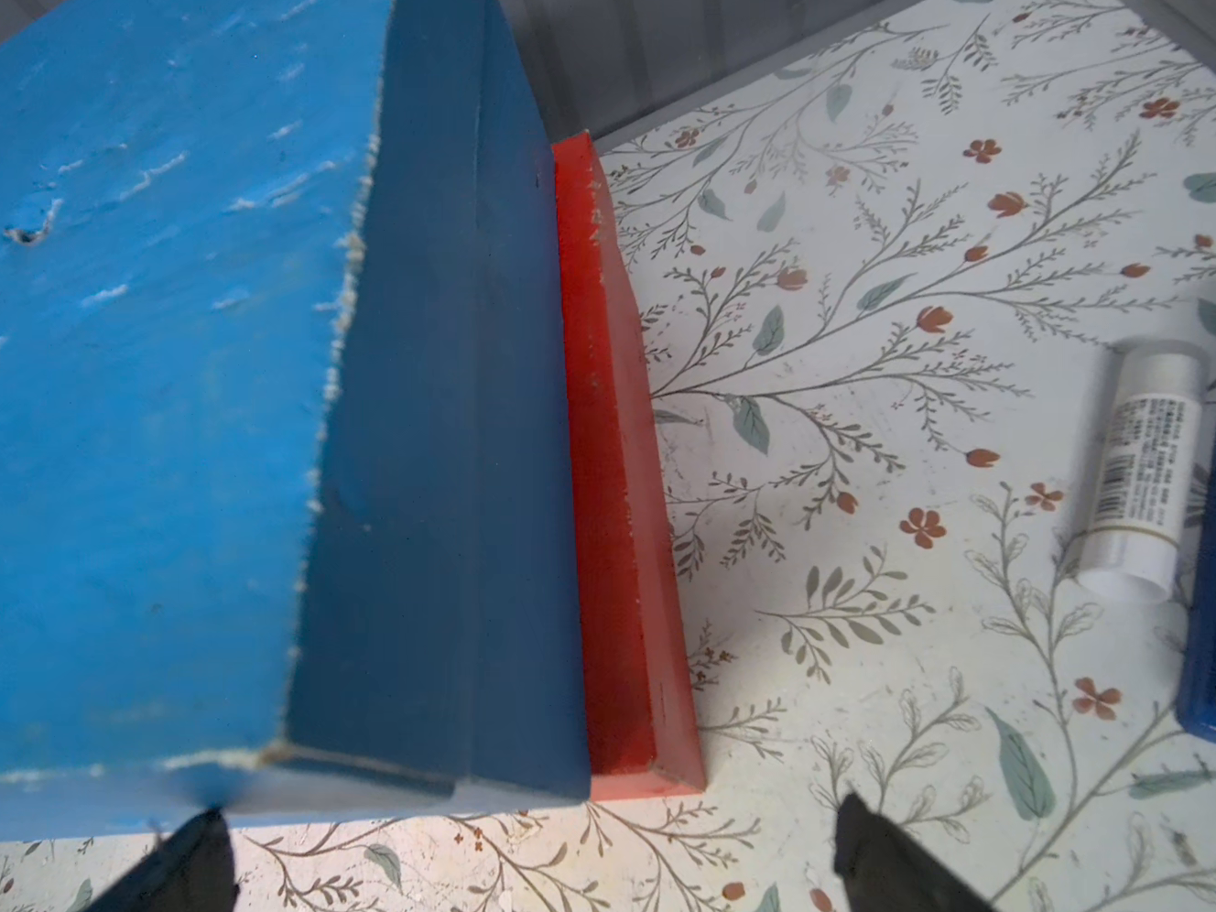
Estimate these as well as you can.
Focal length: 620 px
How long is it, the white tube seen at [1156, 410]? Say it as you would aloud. Ten centimetres.
